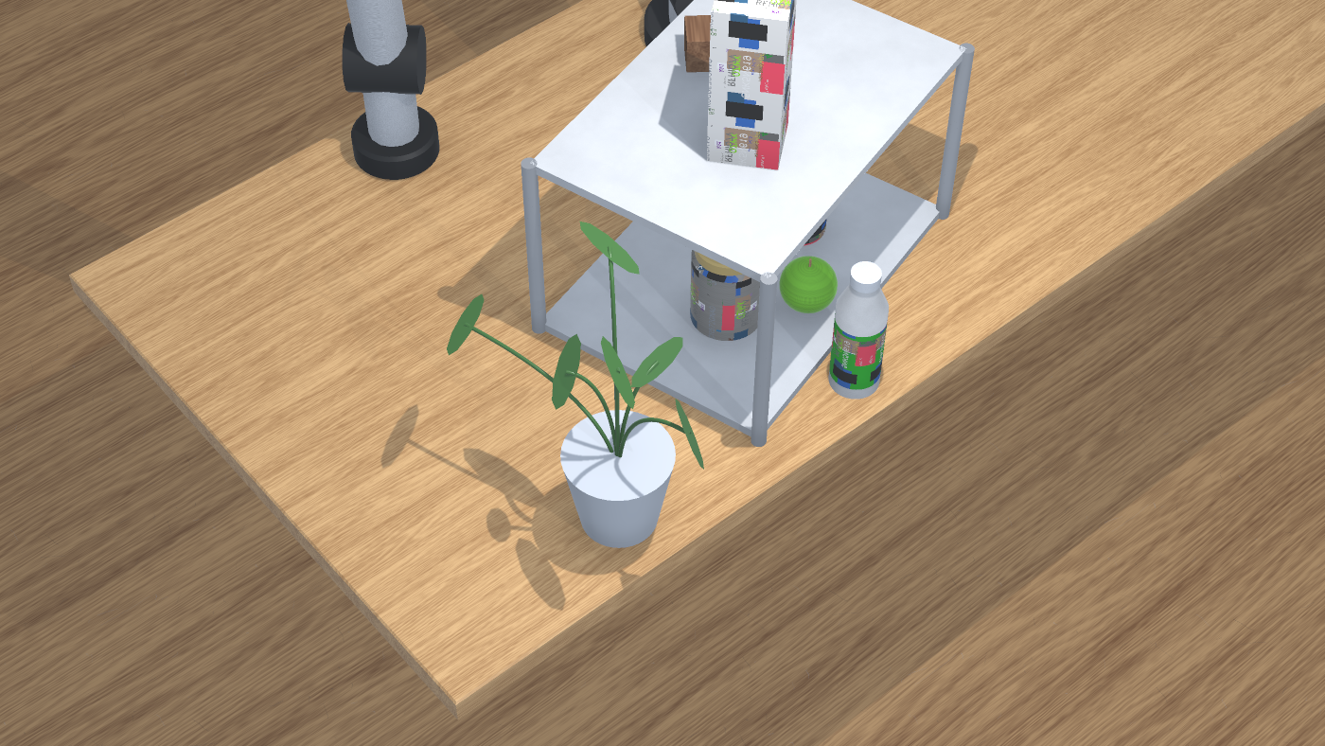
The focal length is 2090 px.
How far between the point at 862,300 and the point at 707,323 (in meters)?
0.187

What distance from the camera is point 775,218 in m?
1.943

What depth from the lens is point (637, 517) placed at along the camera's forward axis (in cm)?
194.3

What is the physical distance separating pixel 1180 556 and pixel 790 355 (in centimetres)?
88.7

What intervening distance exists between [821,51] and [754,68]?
221mm

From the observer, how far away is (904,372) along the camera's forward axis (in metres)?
2.133

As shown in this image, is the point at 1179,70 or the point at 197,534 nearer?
the point at 1179,70

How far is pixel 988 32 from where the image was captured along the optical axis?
2.474 meters

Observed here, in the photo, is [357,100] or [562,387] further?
[357,100]

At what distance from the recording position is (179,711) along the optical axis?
102.87 inches

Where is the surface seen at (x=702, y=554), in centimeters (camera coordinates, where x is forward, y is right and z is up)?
(277.1, 5.3, -24.1)

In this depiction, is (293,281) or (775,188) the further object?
(293,281)

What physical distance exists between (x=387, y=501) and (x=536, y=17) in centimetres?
161.6

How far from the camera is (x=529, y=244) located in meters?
2.065

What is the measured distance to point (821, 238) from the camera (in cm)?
224.1

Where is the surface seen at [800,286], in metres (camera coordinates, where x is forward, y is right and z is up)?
(2.131, 0.141, 0.088)

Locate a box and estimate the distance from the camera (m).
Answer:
[750,80], 1.904 m

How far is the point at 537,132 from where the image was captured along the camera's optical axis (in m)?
2.361
